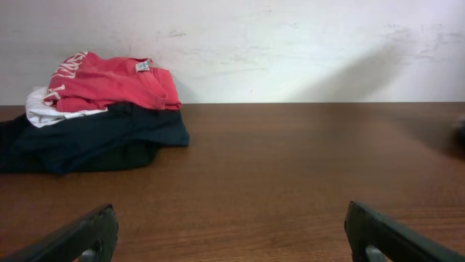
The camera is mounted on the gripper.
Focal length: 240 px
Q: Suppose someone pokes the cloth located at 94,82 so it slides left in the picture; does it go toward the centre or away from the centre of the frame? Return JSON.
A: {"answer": "away from the centre"}
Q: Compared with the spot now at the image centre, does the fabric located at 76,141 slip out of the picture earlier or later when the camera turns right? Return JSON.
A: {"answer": "earlier"}
